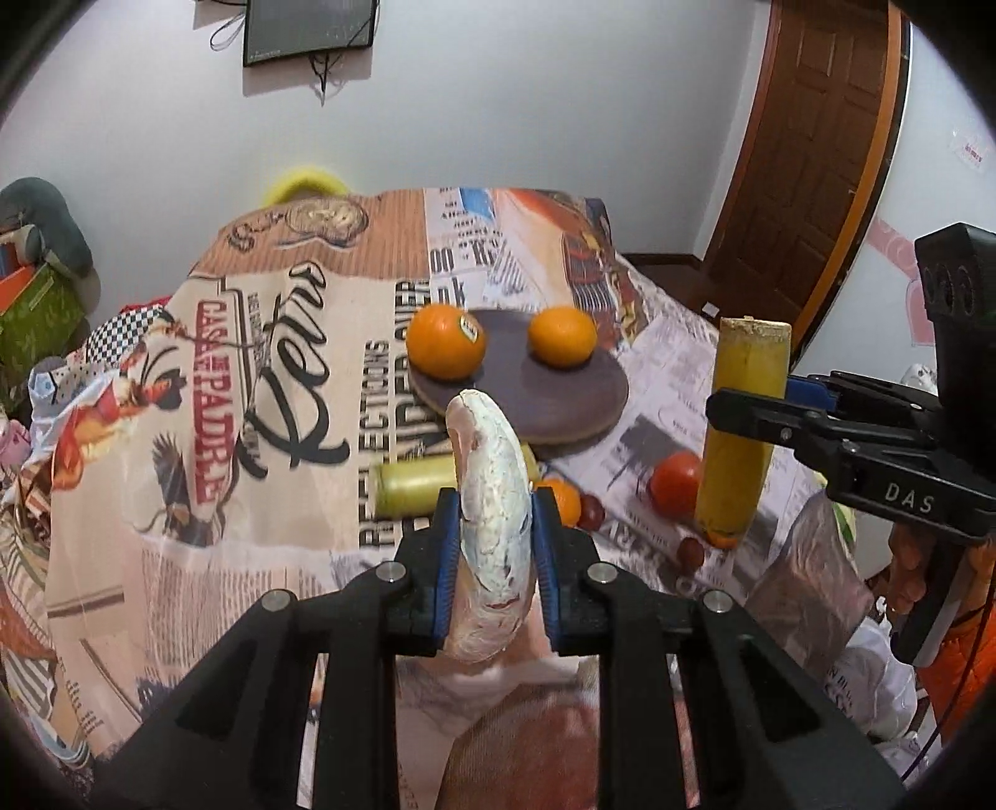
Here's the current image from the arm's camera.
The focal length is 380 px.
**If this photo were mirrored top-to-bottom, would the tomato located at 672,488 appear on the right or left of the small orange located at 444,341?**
right

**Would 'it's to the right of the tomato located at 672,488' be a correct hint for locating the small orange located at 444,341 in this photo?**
no

